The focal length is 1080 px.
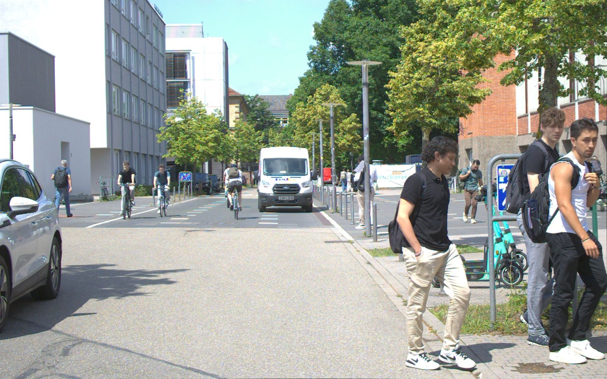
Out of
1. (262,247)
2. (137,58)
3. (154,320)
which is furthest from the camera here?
(137,58)

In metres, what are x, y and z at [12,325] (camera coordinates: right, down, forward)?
(-2.66, 1.28, 9.97)

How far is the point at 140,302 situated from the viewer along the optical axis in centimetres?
1254

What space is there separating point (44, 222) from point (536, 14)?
5543 millimetres

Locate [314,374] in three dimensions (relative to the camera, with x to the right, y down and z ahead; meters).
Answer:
(0.09, 1.42, 8.17)

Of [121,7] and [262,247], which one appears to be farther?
[121,7]

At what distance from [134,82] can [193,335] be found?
6795 centimetres

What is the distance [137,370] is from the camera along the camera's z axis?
825cm

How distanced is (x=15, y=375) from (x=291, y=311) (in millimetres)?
4072

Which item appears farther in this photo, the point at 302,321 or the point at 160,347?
the point at 302,321

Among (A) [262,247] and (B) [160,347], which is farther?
(A) [262,247]

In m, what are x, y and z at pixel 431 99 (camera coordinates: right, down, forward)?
(2.31, -1.52, 19.29)

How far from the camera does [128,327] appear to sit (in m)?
10.6

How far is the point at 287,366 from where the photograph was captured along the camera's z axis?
28.1ft

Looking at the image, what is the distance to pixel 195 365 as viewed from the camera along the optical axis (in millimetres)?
8433

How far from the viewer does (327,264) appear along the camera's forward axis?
17.4 meters

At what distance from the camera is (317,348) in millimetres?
9351

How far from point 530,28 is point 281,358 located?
11.7 ft

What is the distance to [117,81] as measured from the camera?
225 ft

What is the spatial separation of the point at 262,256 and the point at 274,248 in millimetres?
1712

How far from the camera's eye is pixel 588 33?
31.3 ft

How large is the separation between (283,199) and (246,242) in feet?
56.2

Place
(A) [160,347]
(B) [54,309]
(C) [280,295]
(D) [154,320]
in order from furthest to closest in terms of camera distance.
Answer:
(C) [280,295] → (B) [54,309] → (D) [154,320] → (A) [160,347]
